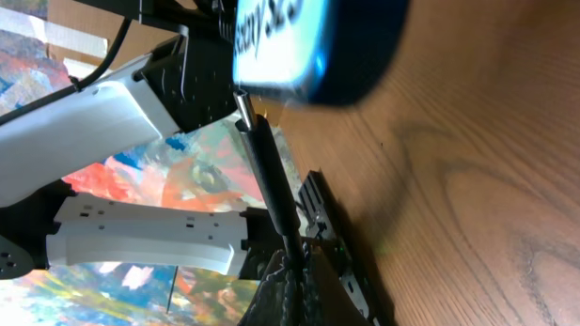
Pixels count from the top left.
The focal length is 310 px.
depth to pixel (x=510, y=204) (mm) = 260
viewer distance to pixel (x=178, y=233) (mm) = 331
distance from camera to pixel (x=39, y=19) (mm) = 675
